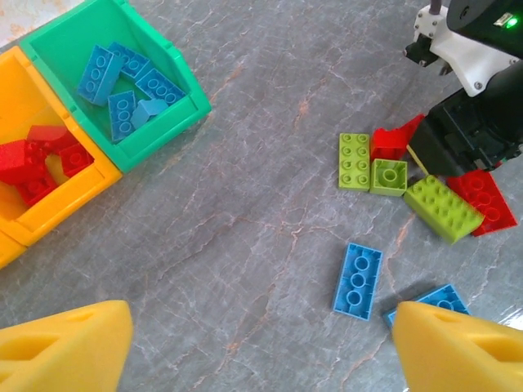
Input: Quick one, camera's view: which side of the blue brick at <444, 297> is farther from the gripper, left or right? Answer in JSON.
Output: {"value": "right"}
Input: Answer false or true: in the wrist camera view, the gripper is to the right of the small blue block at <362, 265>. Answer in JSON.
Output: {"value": "false"}
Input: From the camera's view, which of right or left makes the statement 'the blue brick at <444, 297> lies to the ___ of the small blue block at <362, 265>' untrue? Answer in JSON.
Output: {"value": "left"}
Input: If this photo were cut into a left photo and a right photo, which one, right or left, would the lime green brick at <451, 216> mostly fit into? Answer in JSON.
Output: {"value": "right"}
